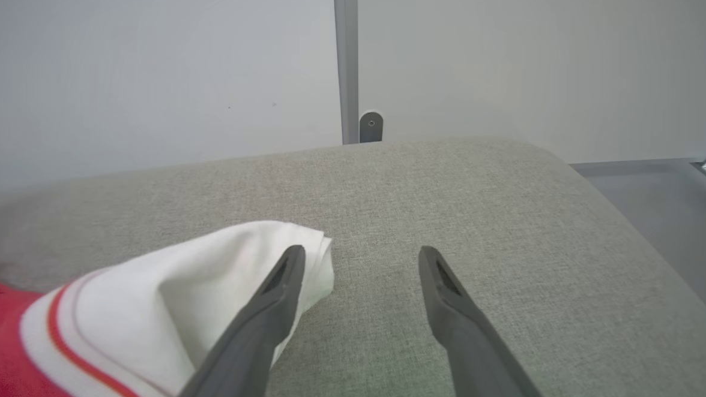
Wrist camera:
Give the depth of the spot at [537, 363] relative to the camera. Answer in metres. approx. 0.140 metres
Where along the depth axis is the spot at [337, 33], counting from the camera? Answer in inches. approx. 15.4 inches
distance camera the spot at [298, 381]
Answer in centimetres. approx. 13.7 centimetres
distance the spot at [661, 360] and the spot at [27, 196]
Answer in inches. approx. 18.0 inches
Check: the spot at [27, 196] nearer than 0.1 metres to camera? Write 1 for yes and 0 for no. 0
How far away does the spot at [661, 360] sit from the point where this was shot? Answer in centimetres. approx. 13.7 centimetres
